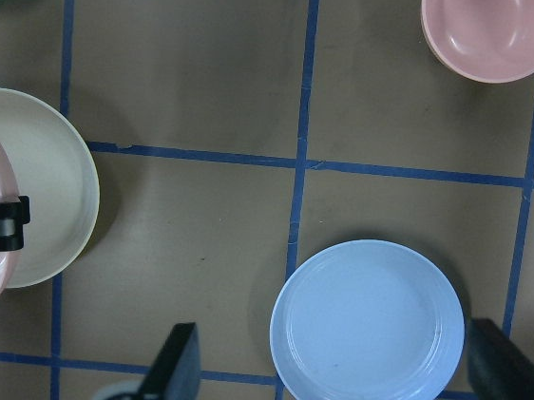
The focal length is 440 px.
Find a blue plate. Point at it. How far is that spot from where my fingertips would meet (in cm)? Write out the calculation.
Where the fingertips would meet: pixel (329, 331), depth ≈ 16.0 cm
Blue plate: pixel (367, 319), depth ≈ 47.4 cm
Ahead = object depth - fingertip depth = 47.4 - 16.0 = 31.4 cm
Right of the fingertips ≈ 6.3 cm
Down from the fingertips ≈ 10.1 cm
Distance = √(ahead² + right² + down²) = √(31.4² + 6.3² + 10.1²) = 33.6 cm
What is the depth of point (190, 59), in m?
0.45
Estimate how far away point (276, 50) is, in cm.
44.8
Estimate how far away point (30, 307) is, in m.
0.48
